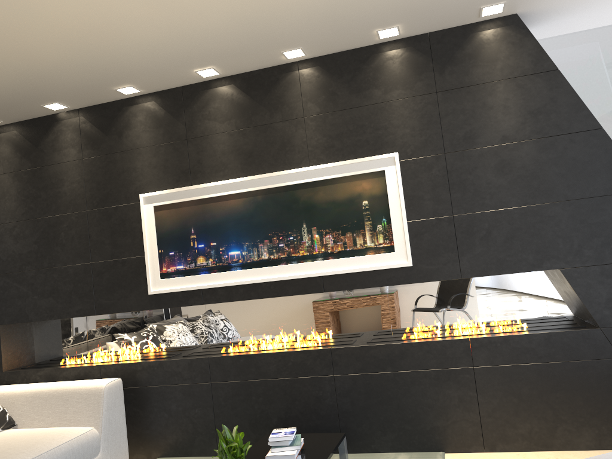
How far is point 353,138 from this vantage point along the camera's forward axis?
384 cm

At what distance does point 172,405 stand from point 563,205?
10.5ft

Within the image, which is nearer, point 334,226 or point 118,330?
point 334,226

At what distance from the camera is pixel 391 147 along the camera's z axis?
148 inches

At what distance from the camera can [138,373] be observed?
166 inches

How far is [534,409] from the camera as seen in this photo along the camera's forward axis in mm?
3459

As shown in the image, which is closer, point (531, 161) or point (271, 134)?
point (531, 161)

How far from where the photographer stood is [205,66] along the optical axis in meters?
3.89

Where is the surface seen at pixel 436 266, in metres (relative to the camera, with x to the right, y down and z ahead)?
(0.90, 0.25, 3.66)

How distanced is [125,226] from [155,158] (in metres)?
0.60

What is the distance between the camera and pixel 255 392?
3956 mm

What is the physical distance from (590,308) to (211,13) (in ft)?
9.79

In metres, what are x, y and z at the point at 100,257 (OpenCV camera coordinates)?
(-1.69, 0.23, 4.35)

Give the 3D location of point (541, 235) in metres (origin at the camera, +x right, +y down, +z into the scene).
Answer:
(1.55, 0.04, 3.49)

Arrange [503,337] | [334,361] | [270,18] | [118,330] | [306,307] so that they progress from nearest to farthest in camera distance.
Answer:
[270,18]
[503,337]
[334,361]
[306,307]
[118,330]

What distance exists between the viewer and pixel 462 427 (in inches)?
141

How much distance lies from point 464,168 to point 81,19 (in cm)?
256

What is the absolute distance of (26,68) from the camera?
358 centimetres

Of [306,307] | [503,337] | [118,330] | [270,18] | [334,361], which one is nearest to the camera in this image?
[270,18]

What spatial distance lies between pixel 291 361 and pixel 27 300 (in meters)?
2.39

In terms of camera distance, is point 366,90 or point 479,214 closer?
point 479,214

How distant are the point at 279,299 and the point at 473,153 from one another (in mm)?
1880

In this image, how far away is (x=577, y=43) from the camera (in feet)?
14.2
